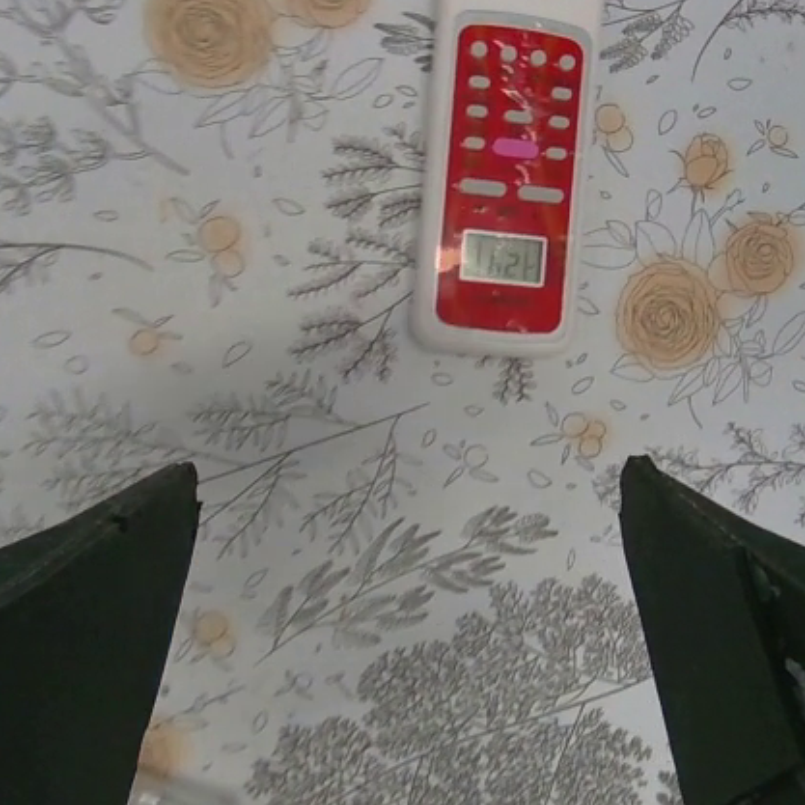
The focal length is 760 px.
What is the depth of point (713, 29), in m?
0.266
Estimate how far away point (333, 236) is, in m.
0.251
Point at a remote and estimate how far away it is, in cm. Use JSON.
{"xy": [520, 8], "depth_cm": 23.9}
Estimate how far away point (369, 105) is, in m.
0.250
